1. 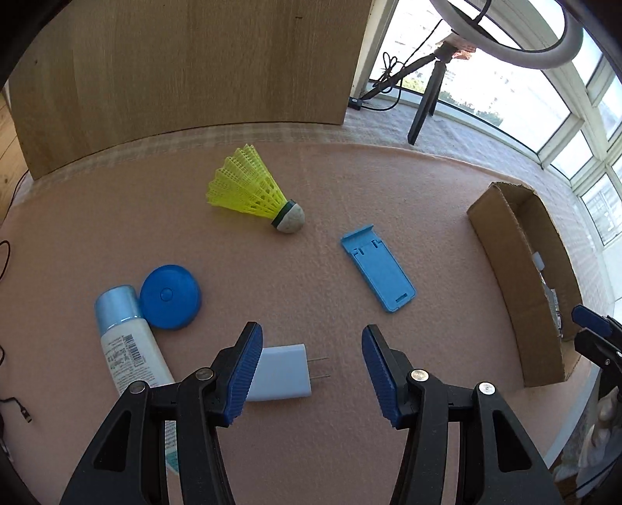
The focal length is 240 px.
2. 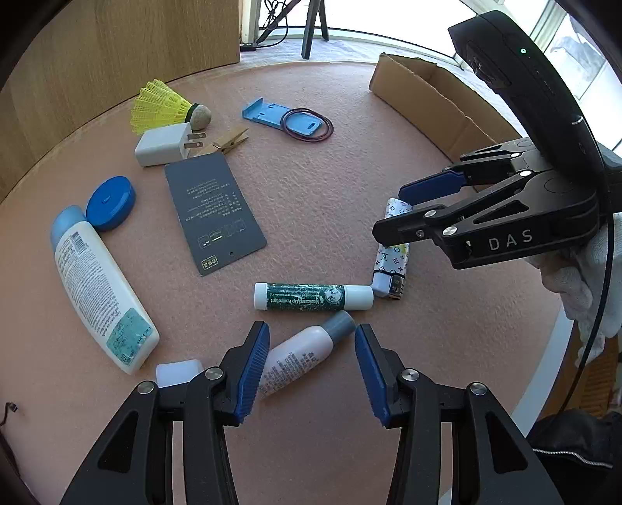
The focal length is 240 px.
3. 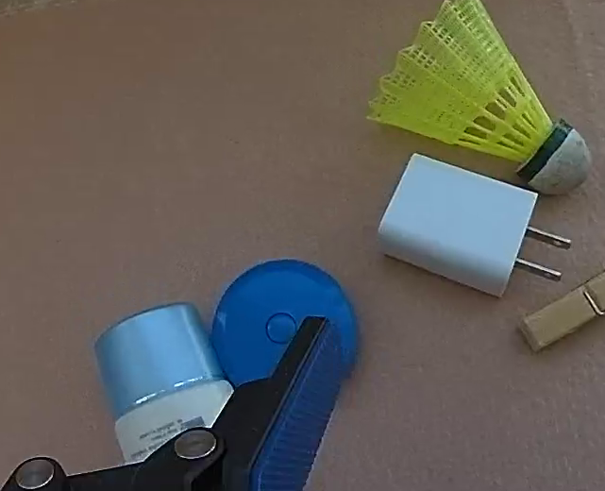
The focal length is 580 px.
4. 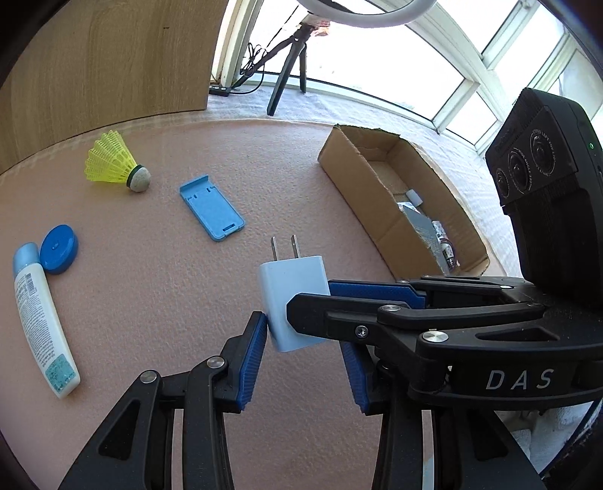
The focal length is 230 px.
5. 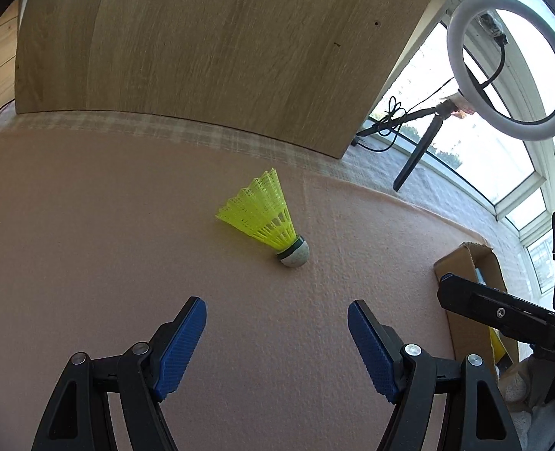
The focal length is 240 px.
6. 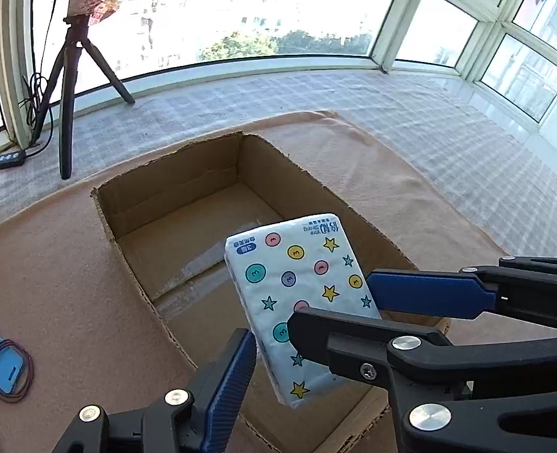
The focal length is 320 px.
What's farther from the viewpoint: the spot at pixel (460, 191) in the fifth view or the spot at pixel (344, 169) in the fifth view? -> The spot at pixel (460, 191) in the fifth view.
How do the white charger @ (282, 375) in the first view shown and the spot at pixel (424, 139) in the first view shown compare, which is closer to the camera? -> The white charger @ (282, 375) in the first view shown.
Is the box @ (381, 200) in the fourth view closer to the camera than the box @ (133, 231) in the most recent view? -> Yes.
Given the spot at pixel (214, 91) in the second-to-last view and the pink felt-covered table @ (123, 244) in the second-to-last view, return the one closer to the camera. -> The pink felt-covered table @ (123, 244) in the second-to-last view.
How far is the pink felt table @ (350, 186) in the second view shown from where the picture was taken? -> 0.187 metres.
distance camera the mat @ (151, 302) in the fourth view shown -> 0.157 metres.
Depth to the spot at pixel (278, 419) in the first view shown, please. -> 0.141 metres.
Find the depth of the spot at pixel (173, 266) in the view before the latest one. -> 0.166 metres.
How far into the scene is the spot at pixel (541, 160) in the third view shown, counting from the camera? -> 0.189 metres.
